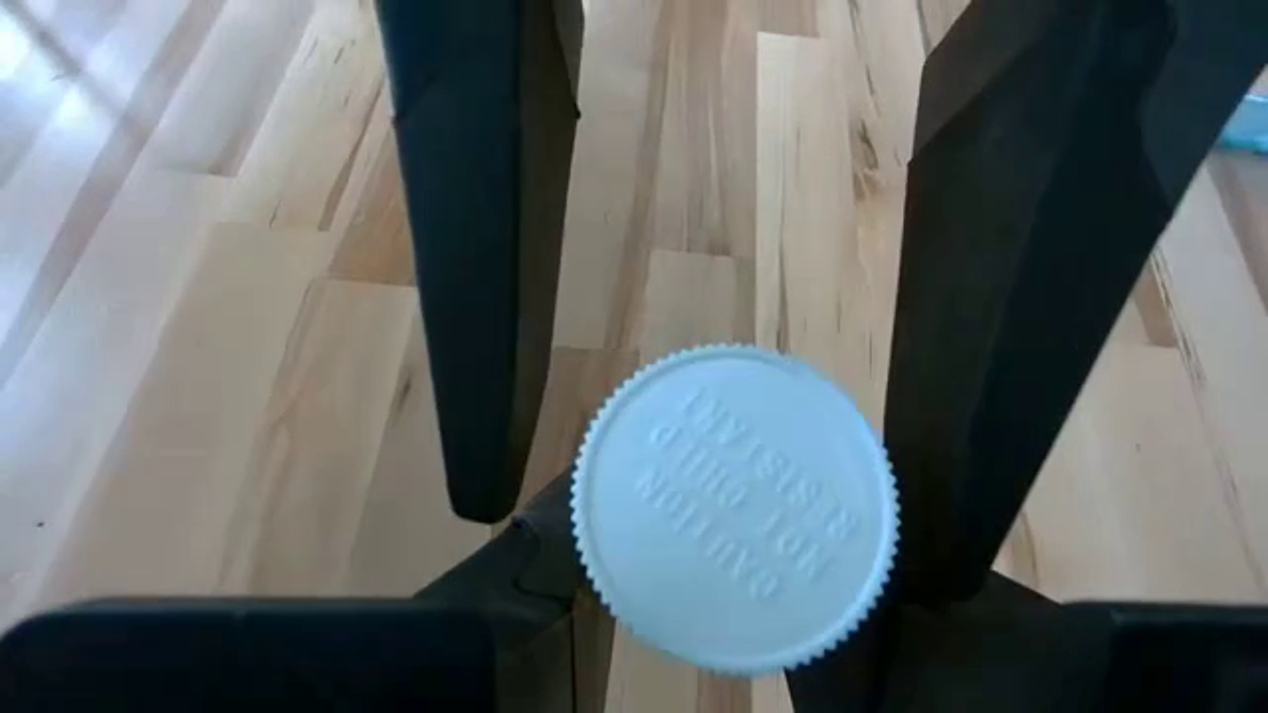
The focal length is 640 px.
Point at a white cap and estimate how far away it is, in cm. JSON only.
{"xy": [738, 496], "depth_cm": 6.0}
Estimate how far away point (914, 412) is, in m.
0.067
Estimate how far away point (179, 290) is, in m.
0.245
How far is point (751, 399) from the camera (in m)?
0.062
